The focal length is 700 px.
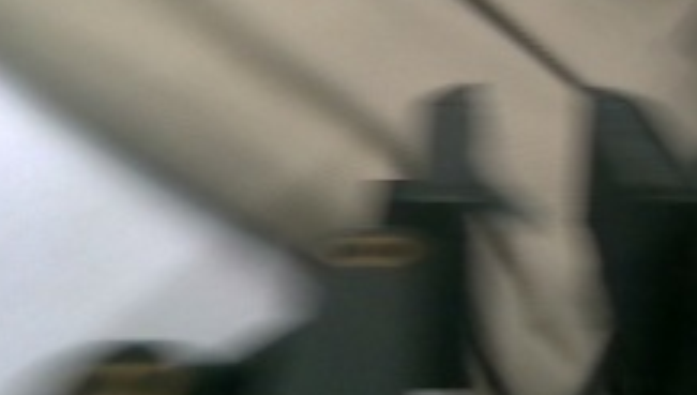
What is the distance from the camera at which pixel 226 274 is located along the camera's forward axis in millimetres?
139

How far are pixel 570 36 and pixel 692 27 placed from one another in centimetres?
4.7

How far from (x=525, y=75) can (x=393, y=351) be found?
0.470ft

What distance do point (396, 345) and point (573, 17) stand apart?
17.2 centimetres

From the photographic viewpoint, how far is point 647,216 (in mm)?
75

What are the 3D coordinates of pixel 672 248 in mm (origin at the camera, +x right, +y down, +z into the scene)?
(36, 6, 73)

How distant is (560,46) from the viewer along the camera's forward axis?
7.79 inches

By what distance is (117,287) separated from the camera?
14.3 cm

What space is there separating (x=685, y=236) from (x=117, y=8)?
0.15m

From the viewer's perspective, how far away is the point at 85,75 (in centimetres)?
16.8

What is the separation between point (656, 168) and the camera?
8.0cm

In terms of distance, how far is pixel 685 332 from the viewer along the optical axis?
7.4cm

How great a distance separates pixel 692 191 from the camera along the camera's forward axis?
74 millimetres

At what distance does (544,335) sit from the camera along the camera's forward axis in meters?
0.14

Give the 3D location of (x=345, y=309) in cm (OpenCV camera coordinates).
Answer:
(0.0, 1.0, 6.6)

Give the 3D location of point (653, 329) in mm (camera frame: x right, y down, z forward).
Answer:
(37, 16, 81)
